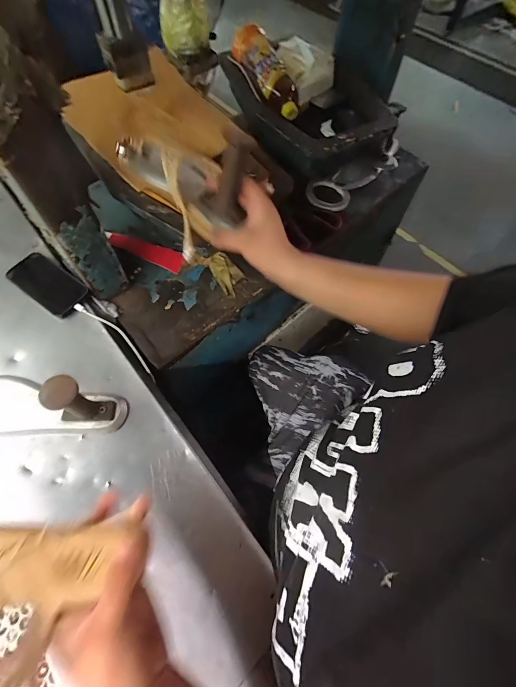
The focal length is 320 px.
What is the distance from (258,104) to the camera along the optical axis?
0.699m

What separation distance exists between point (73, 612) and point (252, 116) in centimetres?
77.9

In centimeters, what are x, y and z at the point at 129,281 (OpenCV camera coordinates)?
(-24.5, -11.9, 61.7)

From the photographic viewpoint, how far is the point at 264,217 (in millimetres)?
398

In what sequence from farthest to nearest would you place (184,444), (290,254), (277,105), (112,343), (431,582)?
(277,105) > (112,343) > (184,444) > (290,254) > (431,582)

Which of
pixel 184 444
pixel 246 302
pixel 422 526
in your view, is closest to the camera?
pixel 422 526

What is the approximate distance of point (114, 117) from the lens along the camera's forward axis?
0.561m

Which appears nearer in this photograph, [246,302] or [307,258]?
[307,258]

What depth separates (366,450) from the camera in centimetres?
24.6

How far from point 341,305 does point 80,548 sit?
37.3cm

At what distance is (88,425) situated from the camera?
46.5 cm

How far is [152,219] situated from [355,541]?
497 millimetres

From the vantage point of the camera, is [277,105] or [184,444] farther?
[277,105]

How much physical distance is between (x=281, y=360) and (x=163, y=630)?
0.510 meters

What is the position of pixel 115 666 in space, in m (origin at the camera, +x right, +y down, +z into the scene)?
(-0.099, 0.225, 0.225)

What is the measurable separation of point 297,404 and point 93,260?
1.439ft

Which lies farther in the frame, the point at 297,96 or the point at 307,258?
the point at 297,96

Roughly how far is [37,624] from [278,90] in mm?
906

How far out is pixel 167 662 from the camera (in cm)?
26.4

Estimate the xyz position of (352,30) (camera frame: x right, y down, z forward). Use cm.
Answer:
(20.6, -68.4, 70.8)

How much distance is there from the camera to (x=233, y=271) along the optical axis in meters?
0.646

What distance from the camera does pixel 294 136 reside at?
60.7 cm

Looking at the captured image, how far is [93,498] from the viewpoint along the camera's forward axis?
1.398ft
